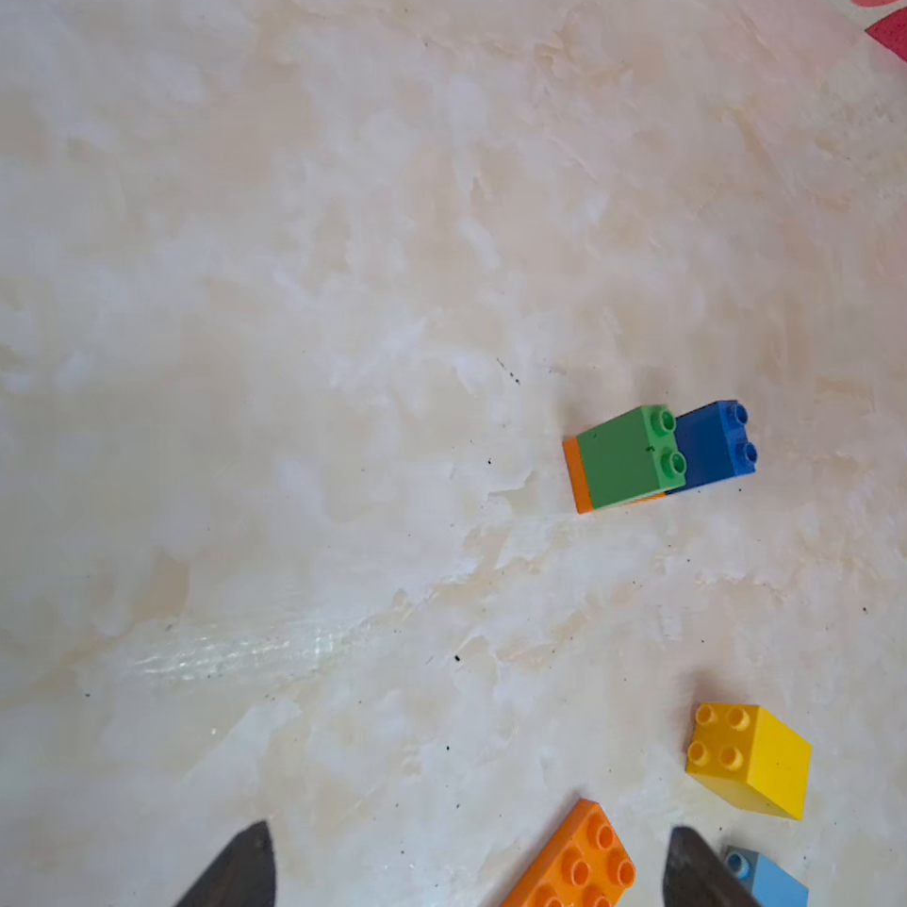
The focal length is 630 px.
Question: Is the yellow brick seen at (749, 756) on the left or right of the gripper as seen in the photo?
Answer: right

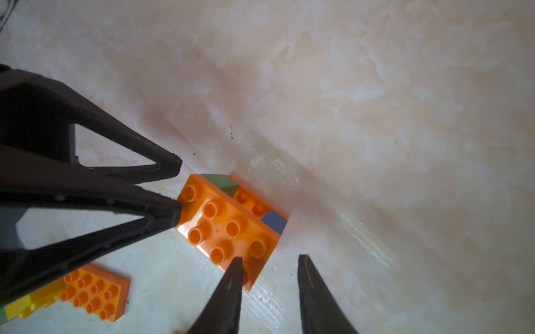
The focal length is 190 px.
Question: Is the orange brick seen at (229, 233) on the left or right of the gripper as seen in the photo?
Answer: left

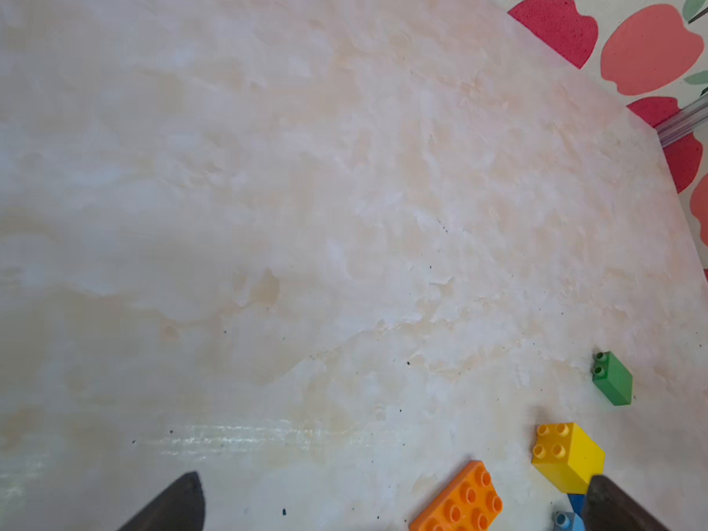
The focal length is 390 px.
Question: Is the green lego brick seen at (613, 380) on the left or right of the gripper as seen in the photo?
Answer: right

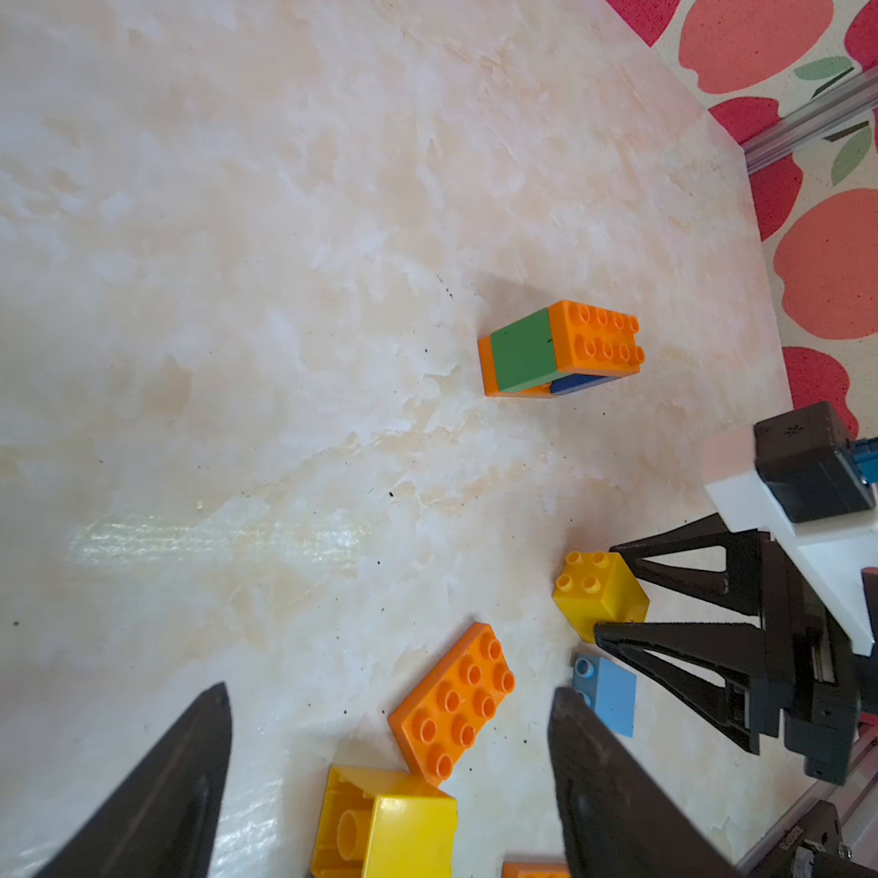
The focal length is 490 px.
Question: Is the orange brick seen at (445, 711) on the left or right of the gripper as seen in the photo?
Answer: right

